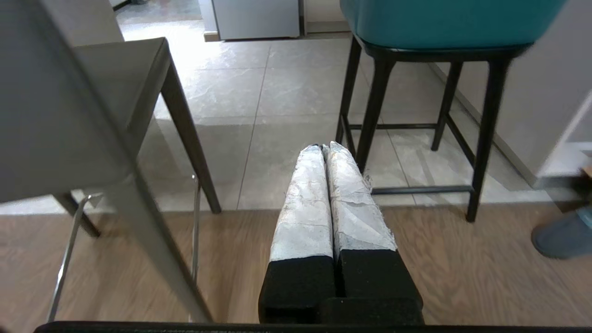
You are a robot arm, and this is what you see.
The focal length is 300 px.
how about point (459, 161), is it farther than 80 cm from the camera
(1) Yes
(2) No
1
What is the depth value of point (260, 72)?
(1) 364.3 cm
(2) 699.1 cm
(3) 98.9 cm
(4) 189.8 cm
4
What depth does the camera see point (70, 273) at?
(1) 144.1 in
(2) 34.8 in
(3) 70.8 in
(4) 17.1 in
2
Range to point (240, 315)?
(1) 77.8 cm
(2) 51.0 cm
1
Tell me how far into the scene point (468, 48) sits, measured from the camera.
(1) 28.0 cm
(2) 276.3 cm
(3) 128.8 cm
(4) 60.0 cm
4
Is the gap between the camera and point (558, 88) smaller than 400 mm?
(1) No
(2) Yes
1
